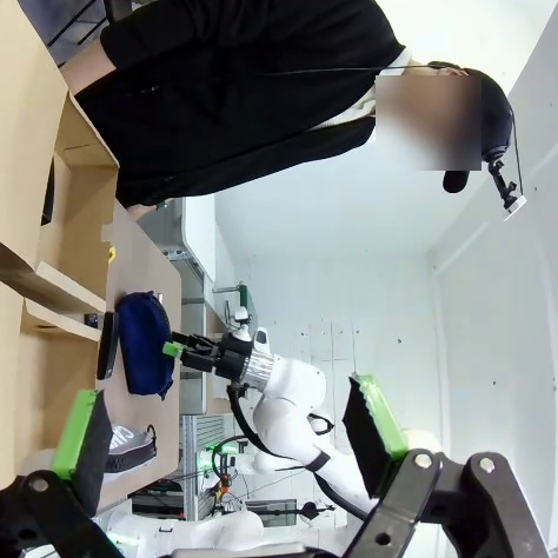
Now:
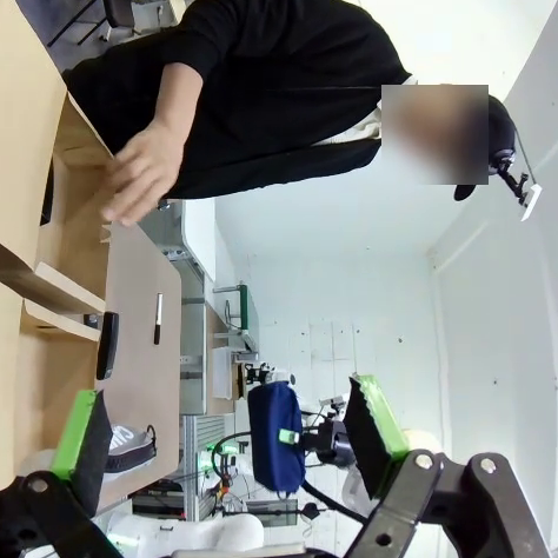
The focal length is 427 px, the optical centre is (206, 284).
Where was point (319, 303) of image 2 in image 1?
[319, 303]
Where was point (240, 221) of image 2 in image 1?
[240, 222]
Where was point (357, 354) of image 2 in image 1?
[356, 355]
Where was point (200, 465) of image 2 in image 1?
[200, 465]
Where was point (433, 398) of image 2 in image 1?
[433, 398]
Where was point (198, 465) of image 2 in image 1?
[197, 465]
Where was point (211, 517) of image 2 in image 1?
[210, 517]
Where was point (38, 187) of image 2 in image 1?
[39, 187]
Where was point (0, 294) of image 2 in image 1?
[1, 294]
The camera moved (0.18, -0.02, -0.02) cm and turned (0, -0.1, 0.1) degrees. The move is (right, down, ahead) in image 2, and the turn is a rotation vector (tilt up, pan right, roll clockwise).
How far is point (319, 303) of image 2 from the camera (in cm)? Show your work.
In image 1: (319, 303)
Lens distortion: small
Without the rotation = (319, 303) rotated by (0, 0.1, -0.1) degrees = (320, 303)
Disparity in x = 320 − 319 = 1 px, too small to triangulate
Estimated depth ≈ 341.1 cm
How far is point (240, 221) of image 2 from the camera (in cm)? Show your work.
In image 1: (240, 222)
Lens distortion: small
Without the rotation = (240, 222) rotated by (0, 0.1, -0.1) degrees = (241, 222)
Disparity in x = 241 − 240 = 1 px, too small to triangulate
Estimated depth ≈ 318.0 cm
